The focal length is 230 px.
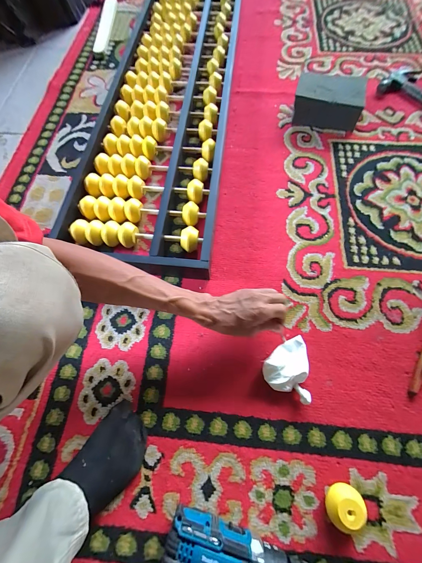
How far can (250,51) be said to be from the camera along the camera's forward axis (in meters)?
0.707

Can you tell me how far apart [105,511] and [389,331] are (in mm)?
523

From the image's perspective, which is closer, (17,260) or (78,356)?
(17,260)

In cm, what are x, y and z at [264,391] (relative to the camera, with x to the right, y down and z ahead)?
(8.7, 17.7, 37.9)

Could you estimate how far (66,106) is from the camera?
67.9 cm

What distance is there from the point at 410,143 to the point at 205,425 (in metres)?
0.756

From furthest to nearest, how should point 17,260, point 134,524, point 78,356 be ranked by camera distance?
point 78,356, point 134,524, point 17,260

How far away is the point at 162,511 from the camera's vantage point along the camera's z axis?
328mm

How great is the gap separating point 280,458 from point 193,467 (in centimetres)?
13.0

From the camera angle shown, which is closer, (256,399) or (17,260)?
(17,260)

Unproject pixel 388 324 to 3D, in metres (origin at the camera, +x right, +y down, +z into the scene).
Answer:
(0.311, 0.076, 0.412)

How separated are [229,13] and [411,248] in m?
0.887

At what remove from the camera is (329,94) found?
527 mm

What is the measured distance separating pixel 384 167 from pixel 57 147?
0.808 metres

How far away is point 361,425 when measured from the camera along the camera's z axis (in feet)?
1.175

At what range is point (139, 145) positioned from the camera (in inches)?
21.68

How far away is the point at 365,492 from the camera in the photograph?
332 millimetres

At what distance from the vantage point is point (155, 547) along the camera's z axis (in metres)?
0.314

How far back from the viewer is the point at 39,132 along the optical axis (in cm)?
63.9

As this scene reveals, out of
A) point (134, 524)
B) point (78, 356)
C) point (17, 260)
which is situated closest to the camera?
point (17, 260)

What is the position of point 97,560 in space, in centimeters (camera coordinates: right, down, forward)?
(-15.2, 37.1, 31.3)

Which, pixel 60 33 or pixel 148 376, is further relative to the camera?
pixel 60 33
